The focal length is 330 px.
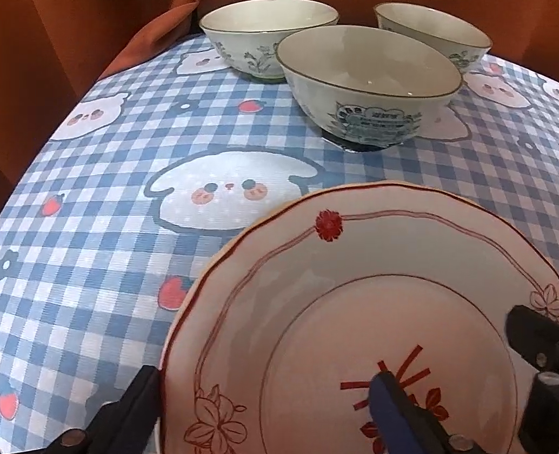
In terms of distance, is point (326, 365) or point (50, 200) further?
point (50, 200)

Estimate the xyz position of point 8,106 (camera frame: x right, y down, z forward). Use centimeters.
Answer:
(-46.2, -24.0, 41.4)

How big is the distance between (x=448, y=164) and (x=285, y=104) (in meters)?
0.146

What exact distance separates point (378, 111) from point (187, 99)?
200 millimetres

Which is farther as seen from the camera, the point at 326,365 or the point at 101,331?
the point at 101,331

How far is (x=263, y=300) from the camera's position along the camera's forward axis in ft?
0.417

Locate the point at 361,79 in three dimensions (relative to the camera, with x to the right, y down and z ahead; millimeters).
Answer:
(64, -118, 239)

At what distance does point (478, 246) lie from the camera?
0.128m

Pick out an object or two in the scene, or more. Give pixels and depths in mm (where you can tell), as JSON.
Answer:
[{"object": "orange curtain", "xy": [45, 15]}, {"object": "pink plate", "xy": [315, 307], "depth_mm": 136}]

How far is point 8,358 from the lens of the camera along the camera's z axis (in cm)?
15.5

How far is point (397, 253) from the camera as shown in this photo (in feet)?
0.462

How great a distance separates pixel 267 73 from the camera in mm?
281

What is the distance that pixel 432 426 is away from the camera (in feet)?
0.233

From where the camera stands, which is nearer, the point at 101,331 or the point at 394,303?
the point at 394,303

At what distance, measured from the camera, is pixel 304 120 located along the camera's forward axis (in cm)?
26.7

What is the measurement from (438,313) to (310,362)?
6.1cm

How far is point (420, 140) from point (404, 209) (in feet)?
0.463

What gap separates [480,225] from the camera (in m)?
0.128
